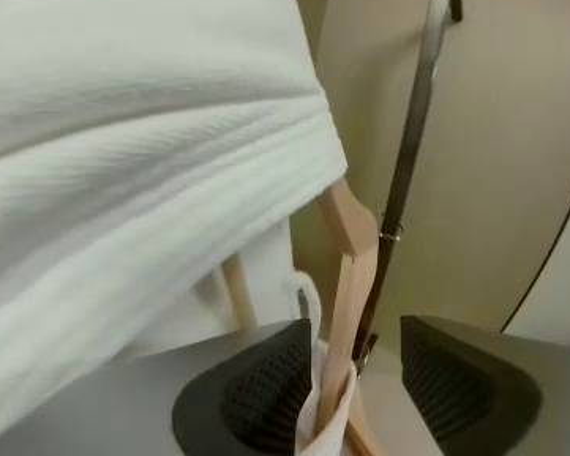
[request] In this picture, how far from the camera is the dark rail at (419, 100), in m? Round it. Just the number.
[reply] 0.19
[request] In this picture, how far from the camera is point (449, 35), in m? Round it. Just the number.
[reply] 0.26
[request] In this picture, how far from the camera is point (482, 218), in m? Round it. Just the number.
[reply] 0.34
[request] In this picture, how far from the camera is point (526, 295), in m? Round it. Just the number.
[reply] 0.33
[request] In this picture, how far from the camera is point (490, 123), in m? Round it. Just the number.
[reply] 0.27
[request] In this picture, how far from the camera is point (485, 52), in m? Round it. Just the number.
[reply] 0.23
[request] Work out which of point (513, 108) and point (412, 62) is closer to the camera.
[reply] point (513, 108)
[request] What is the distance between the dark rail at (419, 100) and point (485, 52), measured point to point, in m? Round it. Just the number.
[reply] 0.25
